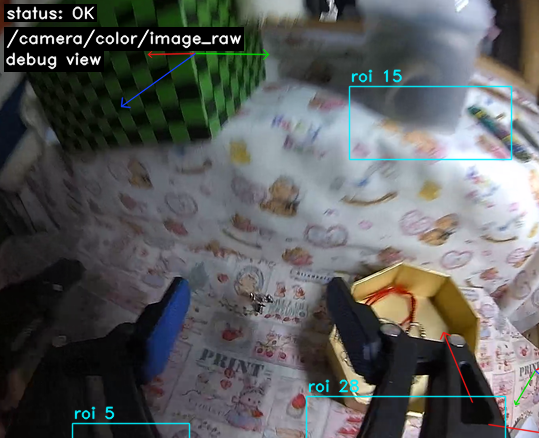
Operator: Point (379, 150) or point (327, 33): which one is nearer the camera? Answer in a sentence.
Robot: Depth-wise, of point (379, 150) and point (327, 33), the nearer is point (379, 150).
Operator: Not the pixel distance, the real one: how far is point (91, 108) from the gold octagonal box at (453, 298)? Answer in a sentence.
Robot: The distance of point (91, 108) from the gold octagonal box at (453, 298) is about 32.4 centimetres.
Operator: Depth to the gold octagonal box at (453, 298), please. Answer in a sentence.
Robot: The gold octagonal box at (453, 298) has a depth from the camera of 16.0 centimetres.
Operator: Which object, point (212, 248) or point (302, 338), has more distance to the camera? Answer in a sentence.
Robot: When point (212, 248) and point (302, 338) are compared by camera distance, the farther is point (212, 248).
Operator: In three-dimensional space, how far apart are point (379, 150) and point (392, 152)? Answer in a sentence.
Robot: The distance separating point (379, 150) and point (392, 152) is roughly 0.8 centimetres.
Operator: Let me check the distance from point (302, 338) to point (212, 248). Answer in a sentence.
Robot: Going straight from point (302, 338) to point (212, 248) covers 13.3 centimetres.
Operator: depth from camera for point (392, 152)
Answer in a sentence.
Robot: Point (392, 152) is at a depth of 13.0 centimetres.
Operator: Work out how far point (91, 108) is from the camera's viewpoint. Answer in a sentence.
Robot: The camera is separated from point (91, 108) by 12.5 centimetres.
